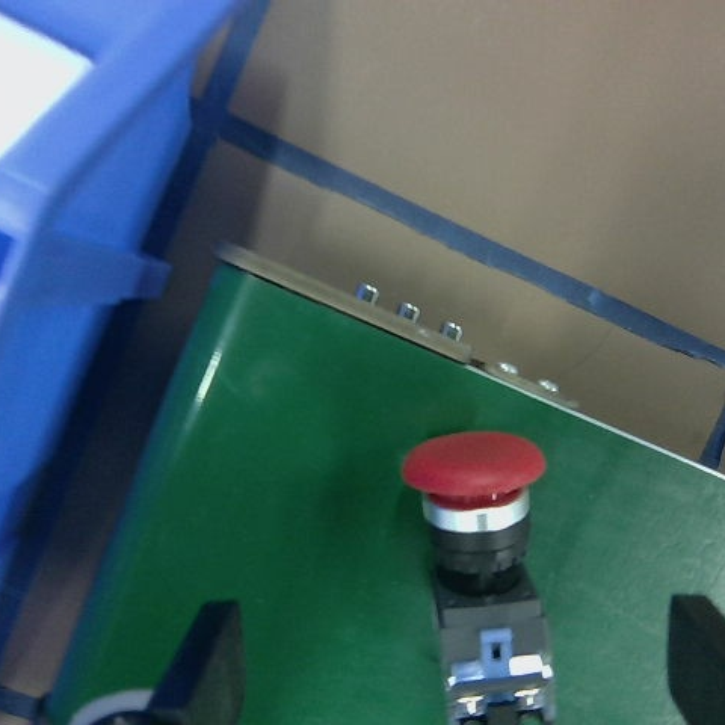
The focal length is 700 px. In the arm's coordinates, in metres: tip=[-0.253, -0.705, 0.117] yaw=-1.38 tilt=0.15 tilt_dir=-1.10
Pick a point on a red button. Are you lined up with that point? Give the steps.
Red button: at (473, 468)
Where the gripper would land: (410, 540)
Offset right in the image: about 0.018 m
Offset up in the image: about 0.023 m
Image right, in the arm's axes = (cos(yaw), sin(yaw)) = (cos(-1.38), sin(-1.38)) = (0.190, -0.982)
Image up, in the arm's axes = (-sin(yaw), cos(yaw)) = (0.982, 0.190)
Move = offset right * image right + offset up * image up = 0.018 * (0.190, -0.982) + 0.023 * (0.982, 0.190) = (0.026, -0.013) m
Goal = tip + move = (-0.253, -0.705) + (0.026, -0.013) = (-0.227, -0.718) m
Length of the move = sqrt(0.026^2 + (-0.013)^2) = 0.029 m
Lined up (within 0.02 m)? 0.029 >= 0.02, so no
